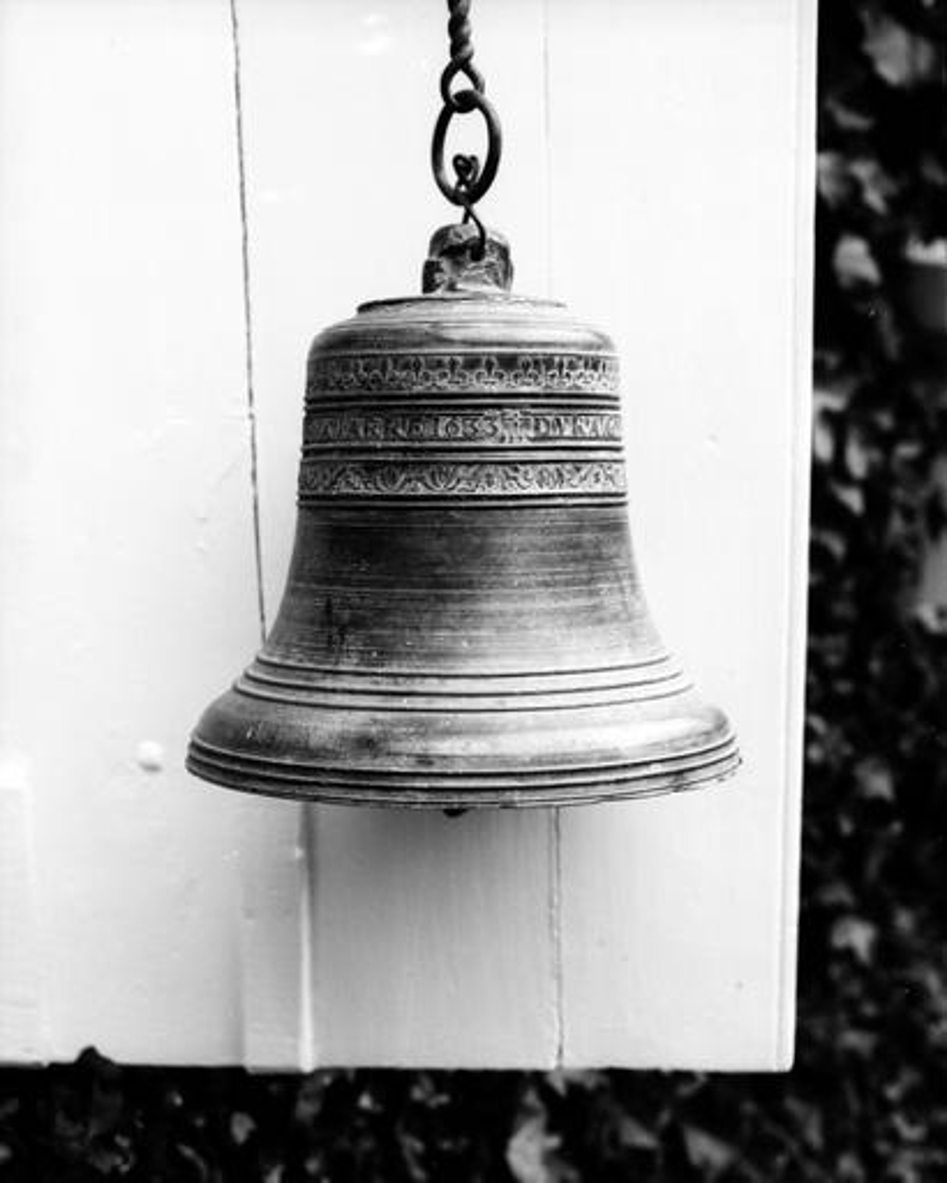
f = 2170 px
depth at the metal ring @ (493, 149) (m): 0.985
the bronze bell @ (460, 571) camera range (m): 0.965
distance from camera to the surface at (553, 608) (m): 0.971
distance between the metal ring @ (493, 149) and the bronze bell @ (460, 571) (m): 0.194
more distant of the surface at (550, 382) / the surface at (179, 668): surface at (179, 668)
